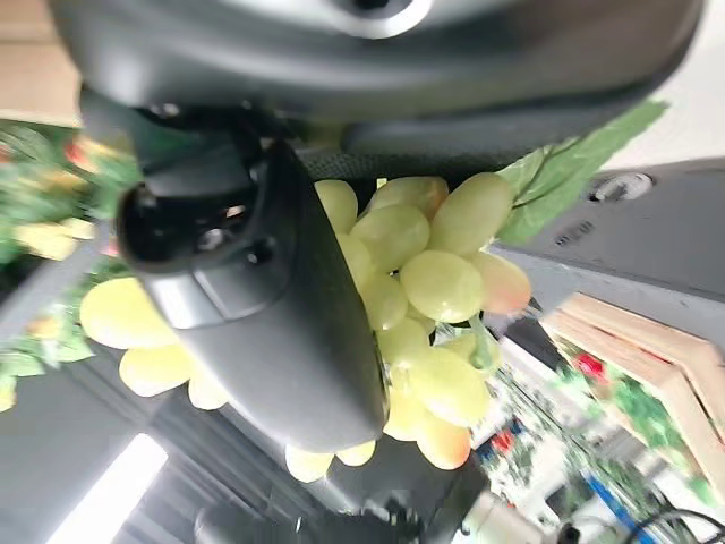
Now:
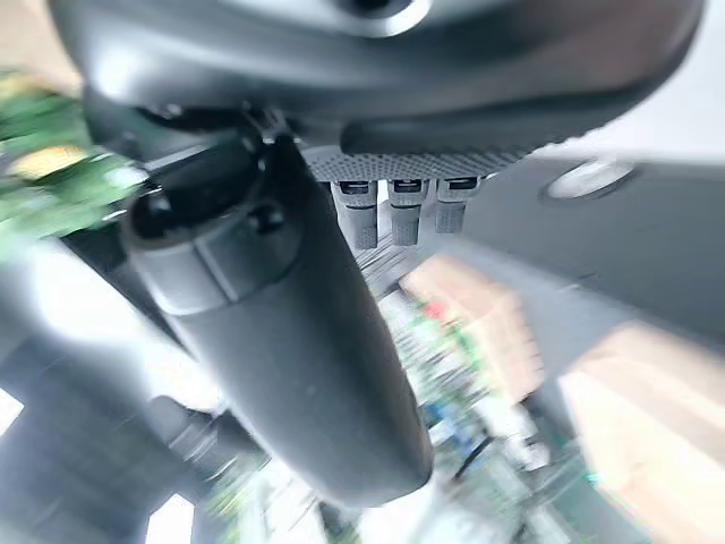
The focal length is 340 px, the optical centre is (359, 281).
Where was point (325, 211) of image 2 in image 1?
on the gripper
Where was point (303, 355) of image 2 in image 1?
moved
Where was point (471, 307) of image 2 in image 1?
[646, 364]
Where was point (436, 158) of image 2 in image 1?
on the gripper
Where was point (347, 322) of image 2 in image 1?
on the gripper
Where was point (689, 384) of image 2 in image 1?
out of view
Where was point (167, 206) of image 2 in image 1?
on the gripper
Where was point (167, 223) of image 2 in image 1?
on the gripper
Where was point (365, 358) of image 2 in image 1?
on the gripper
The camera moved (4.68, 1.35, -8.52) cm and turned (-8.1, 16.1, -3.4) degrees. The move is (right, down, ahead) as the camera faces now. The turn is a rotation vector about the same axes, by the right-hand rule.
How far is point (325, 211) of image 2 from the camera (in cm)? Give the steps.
In image 1: it moves with the camera, so can't triangulate
Estimated depth ≈ 6.9 cm
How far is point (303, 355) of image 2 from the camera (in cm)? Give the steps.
In image 1: it moved, so can't triangulate
Estimated depth ≈ 7.1 cm
